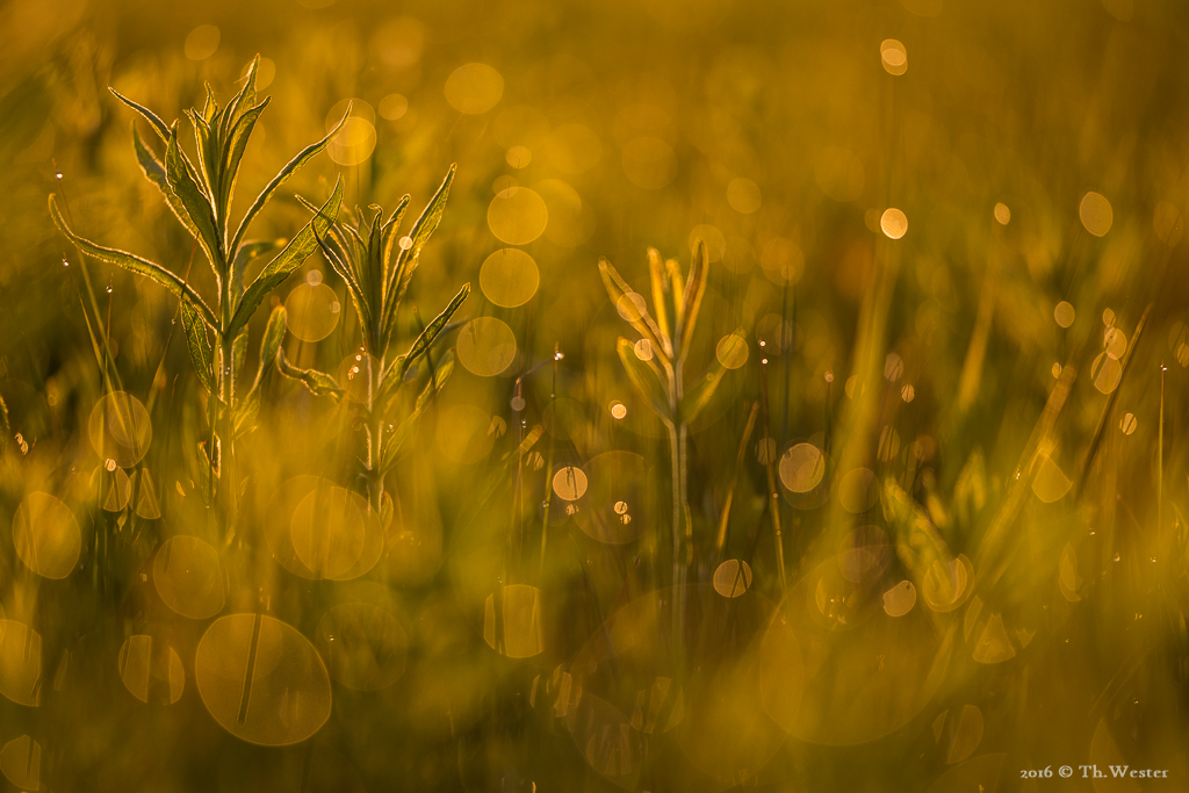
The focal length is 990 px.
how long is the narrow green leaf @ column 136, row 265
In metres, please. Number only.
0.06
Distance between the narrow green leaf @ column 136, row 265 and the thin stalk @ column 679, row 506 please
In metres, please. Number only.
0.18
